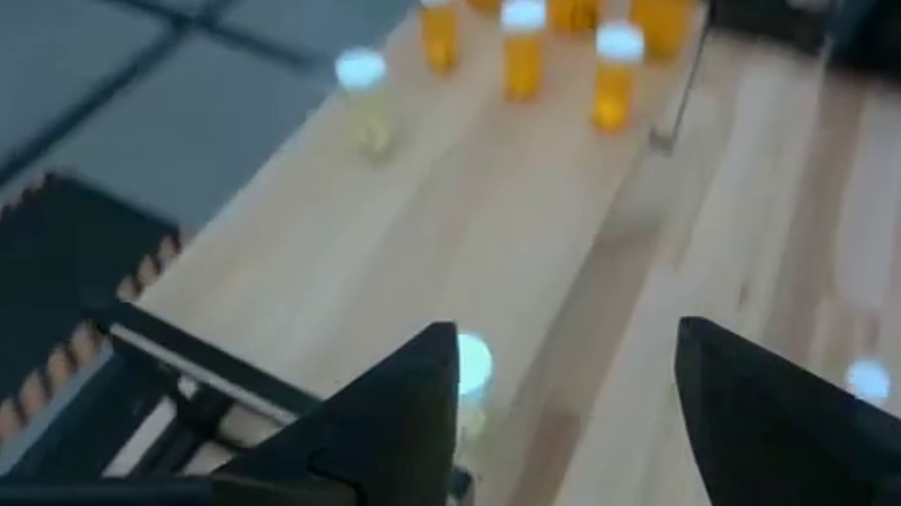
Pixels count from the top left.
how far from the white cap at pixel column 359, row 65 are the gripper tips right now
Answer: 0.279 m
